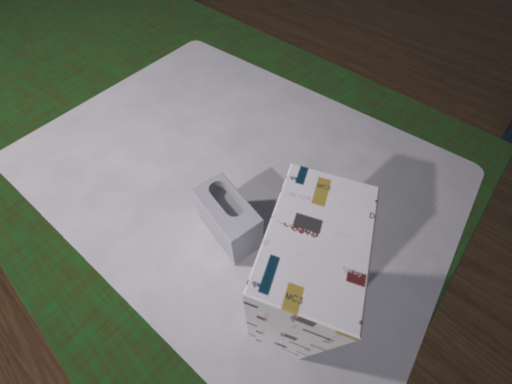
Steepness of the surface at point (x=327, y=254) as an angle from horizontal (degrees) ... 0 degrees
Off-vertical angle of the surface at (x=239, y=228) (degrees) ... 90 degrees
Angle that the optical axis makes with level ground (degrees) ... 56 degrees
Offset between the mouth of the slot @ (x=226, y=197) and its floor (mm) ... 15 millimetres
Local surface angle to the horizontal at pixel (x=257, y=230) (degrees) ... 89 degrees
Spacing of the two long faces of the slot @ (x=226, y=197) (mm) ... 18 millimetres
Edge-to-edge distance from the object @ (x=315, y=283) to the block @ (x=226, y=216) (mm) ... 24 millimetres
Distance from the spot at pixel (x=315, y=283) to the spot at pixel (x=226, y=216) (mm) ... 147 millimetres
